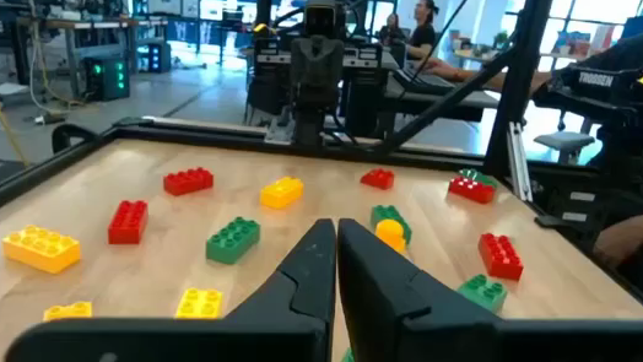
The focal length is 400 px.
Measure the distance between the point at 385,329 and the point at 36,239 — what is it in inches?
16.61

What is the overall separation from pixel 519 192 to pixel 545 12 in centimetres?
30.4

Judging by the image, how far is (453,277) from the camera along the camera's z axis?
0.439m

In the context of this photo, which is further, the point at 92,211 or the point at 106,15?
the point at 106,15

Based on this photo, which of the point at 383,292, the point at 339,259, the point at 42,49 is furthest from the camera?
the point at 42,49

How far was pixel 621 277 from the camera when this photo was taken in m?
0.476

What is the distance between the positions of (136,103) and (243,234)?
4.406 metres

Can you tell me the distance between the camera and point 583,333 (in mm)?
37

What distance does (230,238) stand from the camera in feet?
1.380

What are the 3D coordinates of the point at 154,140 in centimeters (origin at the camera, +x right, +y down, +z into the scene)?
(-32.5, -7.8, 74.9)

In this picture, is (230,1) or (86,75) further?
(230,1)

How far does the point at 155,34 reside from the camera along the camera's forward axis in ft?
16.591

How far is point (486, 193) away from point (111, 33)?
209.26 inches

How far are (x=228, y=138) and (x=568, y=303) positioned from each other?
0.596 m

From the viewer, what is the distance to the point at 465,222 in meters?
0.573

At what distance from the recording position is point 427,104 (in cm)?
117.9

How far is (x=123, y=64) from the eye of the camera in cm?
458.0

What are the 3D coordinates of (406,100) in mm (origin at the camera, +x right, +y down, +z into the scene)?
(247, -237, 1172)

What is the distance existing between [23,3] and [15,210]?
4673mm

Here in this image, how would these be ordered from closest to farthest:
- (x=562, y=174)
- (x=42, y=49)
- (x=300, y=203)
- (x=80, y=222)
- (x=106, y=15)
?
(x=80, y=222) < (x=300, y=203) < (x=562, y=174) < (x=42, y=49) < (x=106, y=15)

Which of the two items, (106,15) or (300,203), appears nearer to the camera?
(300,203)

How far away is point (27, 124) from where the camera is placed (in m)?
3.457

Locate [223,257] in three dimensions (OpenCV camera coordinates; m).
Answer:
(-0.102, 0.079, 0.410)
